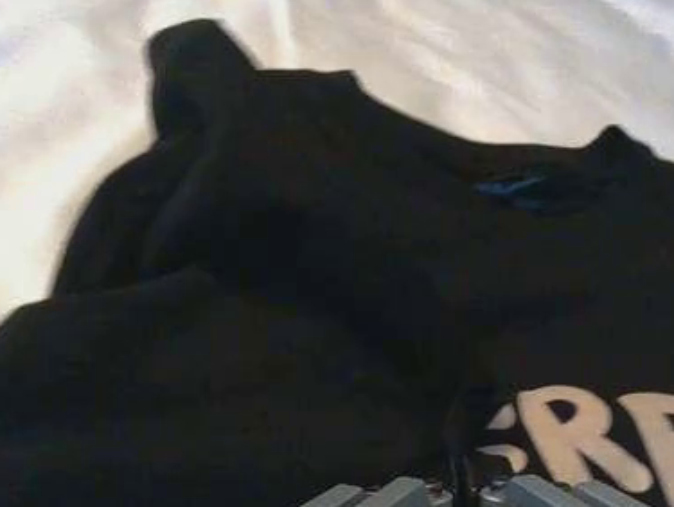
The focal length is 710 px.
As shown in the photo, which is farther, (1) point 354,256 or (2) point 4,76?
(2) point 4,76

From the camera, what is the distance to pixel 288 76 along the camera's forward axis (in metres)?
0.359

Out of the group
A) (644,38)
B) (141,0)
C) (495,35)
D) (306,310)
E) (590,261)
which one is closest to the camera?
(306,310)

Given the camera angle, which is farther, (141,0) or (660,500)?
(141,0)

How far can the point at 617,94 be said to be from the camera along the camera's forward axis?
0.514m

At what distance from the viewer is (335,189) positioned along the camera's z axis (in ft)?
0.997

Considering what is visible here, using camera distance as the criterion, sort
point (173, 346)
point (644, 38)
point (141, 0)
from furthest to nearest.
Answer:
point (644, 38) → point (141, 0) → point (173, 346)

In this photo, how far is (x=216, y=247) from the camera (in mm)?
251

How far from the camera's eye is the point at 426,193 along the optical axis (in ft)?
1.091

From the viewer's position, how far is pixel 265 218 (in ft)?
0.853

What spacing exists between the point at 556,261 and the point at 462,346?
0.089 meters

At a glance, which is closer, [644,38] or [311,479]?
[311,479]

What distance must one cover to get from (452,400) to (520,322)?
60mm

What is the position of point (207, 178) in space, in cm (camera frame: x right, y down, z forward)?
(-4.6, -2.6, 26.3)

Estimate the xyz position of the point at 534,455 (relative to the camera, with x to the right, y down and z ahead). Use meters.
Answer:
(0.063, 0.064, 0.217)

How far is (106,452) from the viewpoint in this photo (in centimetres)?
18.3

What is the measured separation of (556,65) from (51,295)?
1.383ft

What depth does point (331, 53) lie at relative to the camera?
1.440 feet

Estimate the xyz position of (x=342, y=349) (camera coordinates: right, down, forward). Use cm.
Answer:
(0.2, 3.2, 23.9)

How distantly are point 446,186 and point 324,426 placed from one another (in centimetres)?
16.4

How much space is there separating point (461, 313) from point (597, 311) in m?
0.070

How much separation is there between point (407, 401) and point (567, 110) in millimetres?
305

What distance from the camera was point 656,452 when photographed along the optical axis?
0.225 meters
